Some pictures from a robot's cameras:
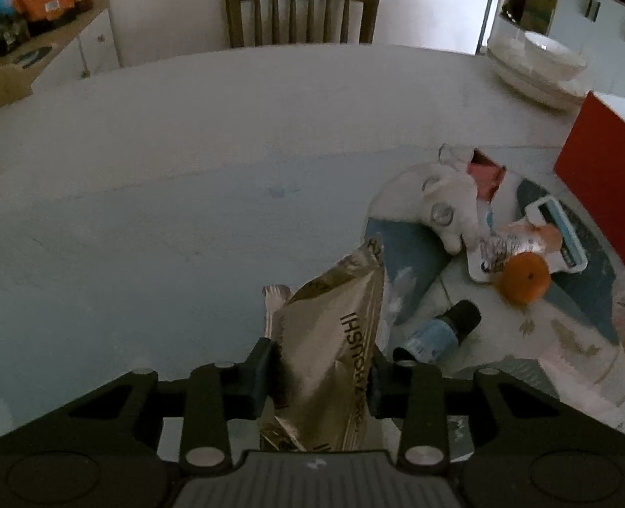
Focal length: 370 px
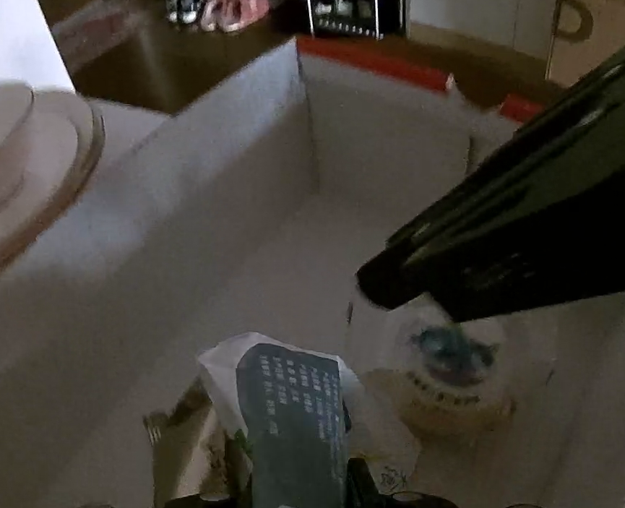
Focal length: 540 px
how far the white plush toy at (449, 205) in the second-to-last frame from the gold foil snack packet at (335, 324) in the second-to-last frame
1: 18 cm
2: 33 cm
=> 1
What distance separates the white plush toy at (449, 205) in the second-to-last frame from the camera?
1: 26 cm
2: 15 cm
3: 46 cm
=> 1
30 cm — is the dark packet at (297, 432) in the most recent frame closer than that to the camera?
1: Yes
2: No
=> 1
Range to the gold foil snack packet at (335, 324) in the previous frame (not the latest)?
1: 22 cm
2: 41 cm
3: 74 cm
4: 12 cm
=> 4
